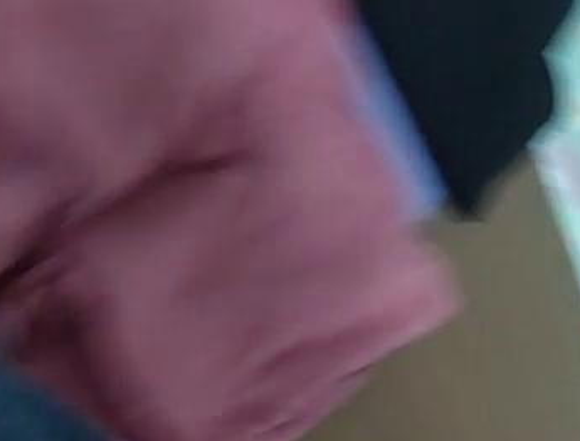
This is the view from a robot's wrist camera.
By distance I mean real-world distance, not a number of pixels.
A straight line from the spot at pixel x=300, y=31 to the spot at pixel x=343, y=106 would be 4.2 cm long.
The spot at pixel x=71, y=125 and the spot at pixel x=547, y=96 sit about 33.8 cm from each other.
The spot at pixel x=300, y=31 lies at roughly 31.1 cm from the camera.
